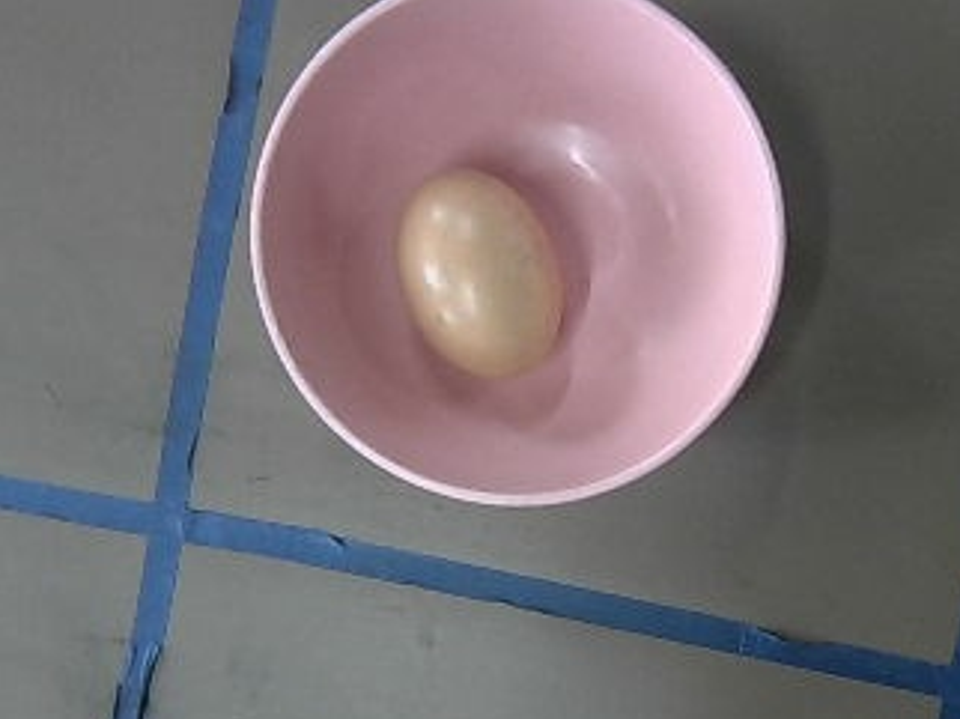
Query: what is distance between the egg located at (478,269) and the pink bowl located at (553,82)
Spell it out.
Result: two inches
